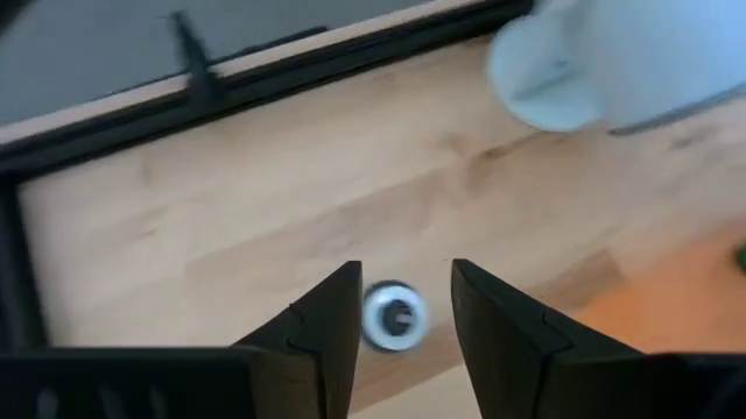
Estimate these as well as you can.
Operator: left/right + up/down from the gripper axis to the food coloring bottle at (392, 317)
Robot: It's 0.3 cm to the left and 4.2 cm down.
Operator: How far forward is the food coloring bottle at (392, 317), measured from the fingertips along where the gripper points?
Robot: Around 4.1 cm to go.
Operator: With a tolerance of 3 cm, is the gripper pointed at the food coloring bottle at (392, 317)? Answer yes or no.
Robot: no
